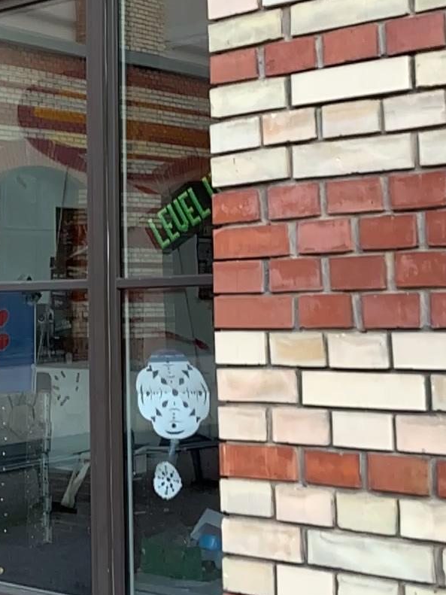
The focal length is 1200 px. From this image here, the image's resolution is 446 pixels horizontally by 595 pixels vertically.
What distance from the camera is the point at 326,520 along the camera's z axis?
2241 mm

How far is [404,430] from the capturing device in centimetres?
215

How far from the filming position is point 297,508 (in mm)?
2281

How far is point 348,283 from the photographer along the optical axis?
222cm

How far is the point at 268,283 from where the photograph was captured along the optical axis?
7.61 feet

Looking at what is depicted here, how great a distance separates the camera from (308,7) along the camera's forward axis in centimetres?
225

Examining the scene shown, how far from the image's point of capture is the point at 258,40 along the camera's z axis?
233cm

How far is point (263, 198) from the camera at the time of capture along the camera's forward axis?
232 cm

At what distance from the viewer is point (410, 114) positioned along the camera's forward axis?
2132mm
